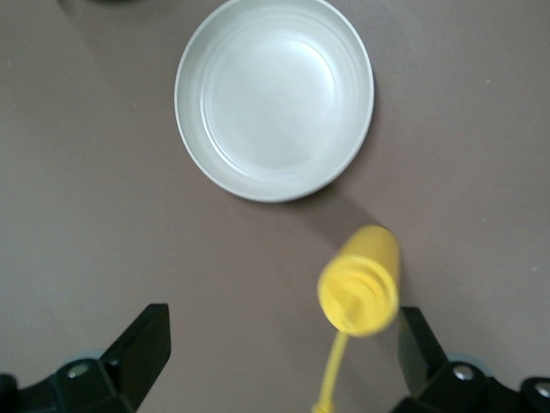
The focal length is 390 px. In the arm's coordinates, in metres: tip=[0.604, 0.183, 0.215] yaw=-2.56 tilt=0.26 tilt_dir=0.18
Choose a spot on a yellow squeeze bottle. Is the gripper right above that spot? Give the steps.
Yellow squeeze bottle: at (357, 282)
Going straight down, the gripper lands at: (329, 263)
Offset right in the picture ~ 0.019 m
Offset up in the picture ~ -0.008 m
Picture right, in the arm's axes = (cos(yaw), sin(yaw)) = (cos(-2.56), sin(-2.56)) = (-0.836, -0.549)
Picture up, in the arm's axes = (-sin(yaw), cos(yaw)) = (0.549, -0.836)
Move = offset right * picture right + offset up * picture up = 0.019 * (-0.836, -0.549) + (-0.008) * (0.549, -0.836) = (-0.020, -0.004) m
Goal = tip + move = (0.604, 0.183) + (-0.020, -0.004) = (0.584, 0.179) m
Distance to move = sqrt((-0.020)**2 + (-0.004)**2) = 0.02040 m
Lined up (within 0.02 m)? 0.02040 >= 0.02, so no
